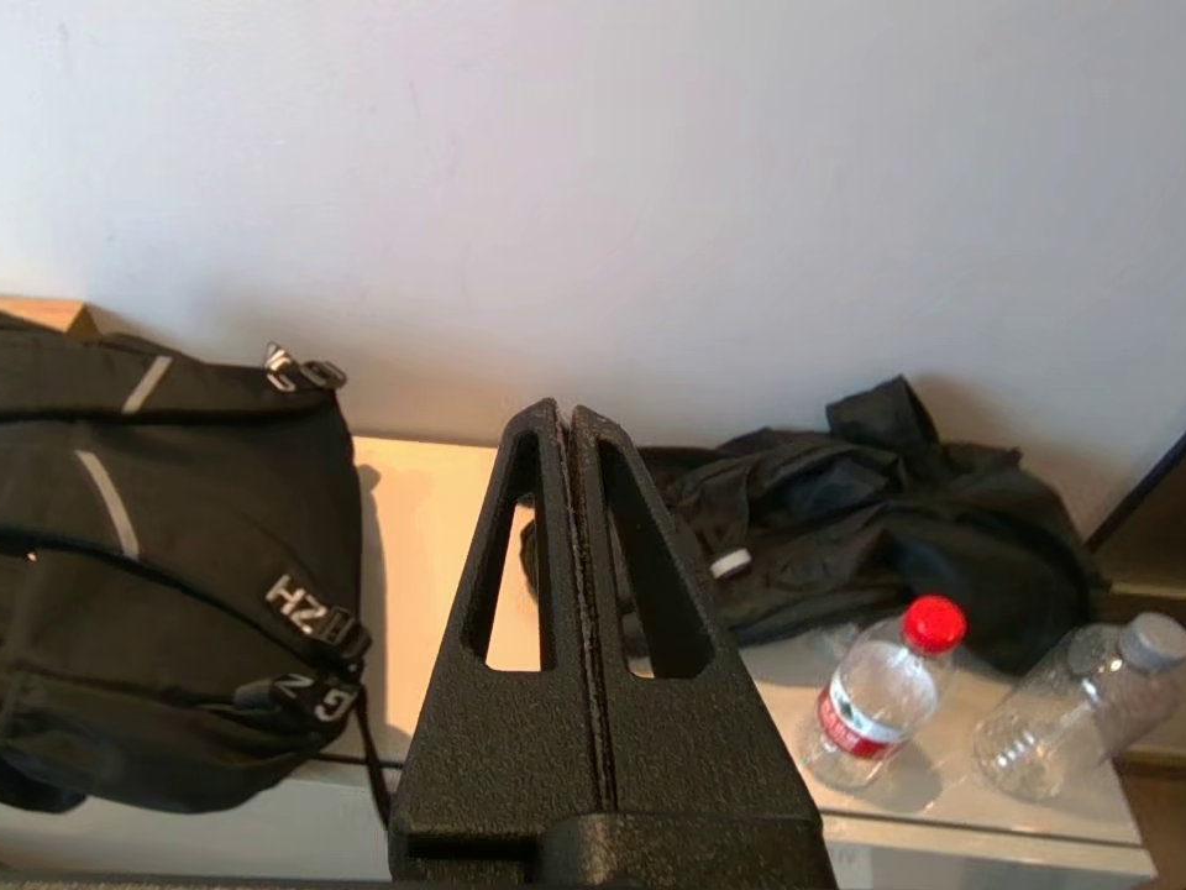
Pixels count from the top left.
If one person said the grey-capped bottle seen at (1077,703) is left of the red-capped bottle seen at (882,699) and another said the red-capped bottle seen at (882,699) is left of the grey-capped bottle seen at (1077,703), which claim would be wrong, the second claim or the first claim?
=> the first claim
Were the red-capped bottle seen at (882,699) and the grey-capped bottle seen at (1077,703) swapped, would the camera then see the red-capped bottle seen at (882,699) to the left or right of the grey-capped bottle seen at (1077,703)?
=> right
